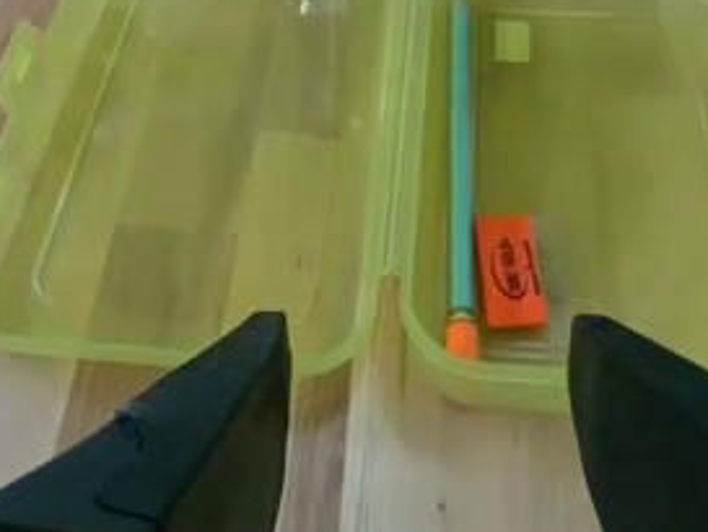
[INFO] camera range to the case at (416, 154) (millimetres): 323
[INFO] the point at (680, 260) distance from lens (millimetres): 309
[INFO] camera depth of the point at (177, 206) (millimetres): 305
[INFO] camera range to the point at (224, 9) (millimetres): 359
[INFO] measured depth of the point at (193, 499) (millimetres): 65
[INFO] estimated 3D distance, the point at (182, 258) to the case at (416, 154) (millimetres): 97
